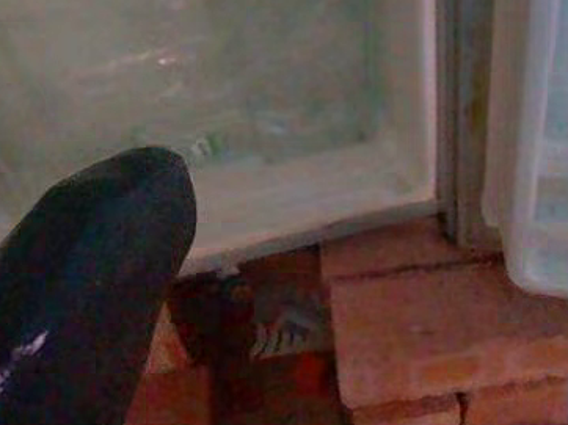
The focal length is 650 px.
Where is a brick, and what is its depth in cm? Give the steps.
Location: (418, 334)
Edge pixels: (452, 269), (467, 391)
Apparent size = √((467 - 452)² + (391 - 269)²) = 123 px
True size ≈ 9.9 cm
Distance from the camera = focal length × true size / apparent size = 650 × 9.9 / 123 = 52.3 cm
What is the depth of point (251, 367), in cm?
70.5
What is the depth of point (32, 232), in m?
0.069
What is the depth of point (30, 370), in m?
0.059
